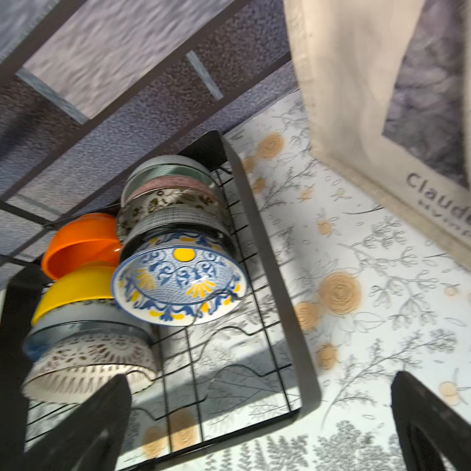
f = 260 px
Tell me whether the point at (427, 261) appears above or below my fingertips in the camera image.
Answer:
above
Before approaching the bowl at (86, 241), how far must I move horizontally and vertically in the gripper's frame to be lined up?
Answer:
left by 19.6 centimeters; down by 4.8 centimeters
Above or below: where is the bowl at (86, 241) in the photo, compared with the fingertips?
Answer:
above
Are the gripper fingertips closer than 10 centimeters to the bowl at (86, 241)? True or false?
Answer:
false
